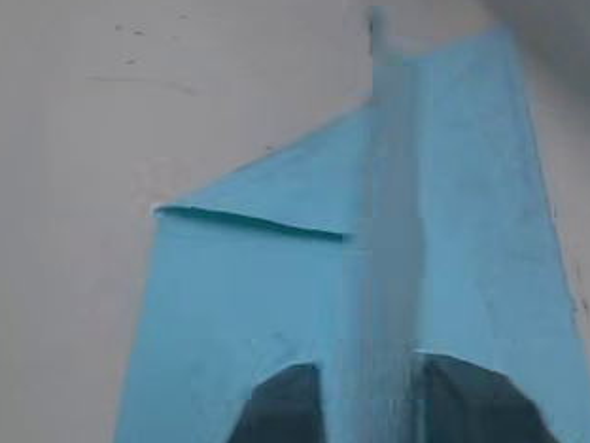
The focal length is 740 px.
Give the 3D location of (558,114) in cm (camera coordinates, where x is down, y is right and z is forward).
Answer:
(-2.3, 5.7, 16.1)

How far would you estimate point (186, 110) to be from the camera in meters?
0.150

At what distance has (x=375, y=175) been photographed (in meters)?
0.135

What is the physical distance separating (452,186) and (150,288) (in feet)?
0.188

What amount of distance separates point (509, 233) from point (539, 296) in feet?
0.044

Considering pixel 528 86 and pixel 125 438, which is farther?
pixel 528 86

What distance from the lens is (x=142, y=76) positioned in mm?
156

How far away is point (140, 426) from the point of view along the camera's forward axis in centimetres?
10.4

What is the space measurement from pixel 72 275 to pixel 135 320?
0.050ft

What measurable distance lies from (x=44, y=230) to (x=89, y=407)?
36 mm

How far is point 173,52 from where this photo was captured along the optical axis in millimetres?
162

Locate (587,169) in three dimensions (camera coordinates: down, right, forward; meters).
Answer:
(-0.010, 0.059, 0.149)

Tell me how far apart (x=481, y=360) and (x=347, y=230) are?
31mm

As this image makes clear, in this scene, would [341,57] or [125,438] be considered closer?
[125,438]

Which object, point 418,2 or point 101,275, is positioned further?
point 418,2

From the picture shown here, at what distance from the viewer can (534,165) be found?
5.66 inches

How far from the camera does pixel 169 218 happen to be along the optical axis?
12.8cm

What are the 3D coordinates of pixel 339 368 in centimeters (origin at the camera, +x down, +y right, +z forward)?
(2.2, 0.7, 11.1)

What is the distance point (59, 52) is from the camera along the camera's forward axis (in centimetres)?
15.8

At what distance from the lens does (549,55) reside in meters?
0.176

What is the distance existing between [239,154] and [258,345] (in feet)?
0.138
